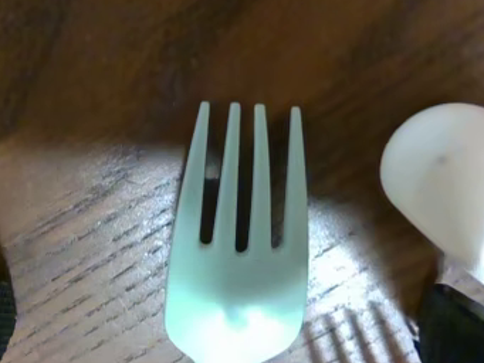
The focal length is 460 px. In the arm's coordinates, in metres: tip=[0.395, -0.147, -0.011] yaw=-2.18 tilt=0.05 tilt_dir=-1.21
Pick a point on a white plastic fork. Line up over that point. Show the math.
White plastic fork: pixel (236, 292)
Going straight down, the gripper lands at: (210, 315)
Error right in the picture ≈ 0.005 m
Error up in the picture ≈ 0.014 m
Picture right, in the arm's axes = (cos(yaw), sin(yaw)) = (cos(-2.18), sin(-2.18)) = (-0.572, -0.820)
Picture up, in the arm's axes = (-sin(yaw), cos(yaw)) = (0.820, -0.572)
Move = error right × picture right + error up × picture up = 0.005 × (-0.572, -0.820) + 0.014 × (0.820, -0.572) = (0.009, -0.012) m
New position = tip + move = (0.395, -0.147) + (0.009, -0.012) = (0.404, -0.159) m
Length of the move = √(0.009² + (-0.012)²) = 0.015 m
Lined up already (within 0.02 m)? 0.015 < 0.02, so yes
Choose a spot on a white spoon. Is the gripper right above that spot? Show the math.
White spoon: pixel (469, 185)
Going straight down, the gripper lands at: (210, 315)
Error right in the picture ≈ 0.045 m
Error up in the picture ≈ 0.032 m
Picture right, in the arm's axes = (cos(yaw), sin(yaw)) = (cos(-2.18), sin(-2.18)) = (-0.572, -0.820)
Picture up, in the arm's axes = (-sin(yaw), cos(yaw)) = (0.820, -0.572)
Move = error right × picture right + error up × picture up = 0.045 × (-0.572, -0.820) + 0.032 × (0.820, -0.572) = (0.001, -0.055) m
New position = tip + move = (0.395, -0.147) + (0.001, -0.055) = (0.396, -0.202) m
Length of the move = √(0.001² + (-0.055)²) = 0.055 m
Lined up (within 0.02 m)? 0.055 ≥ 0.02, so no
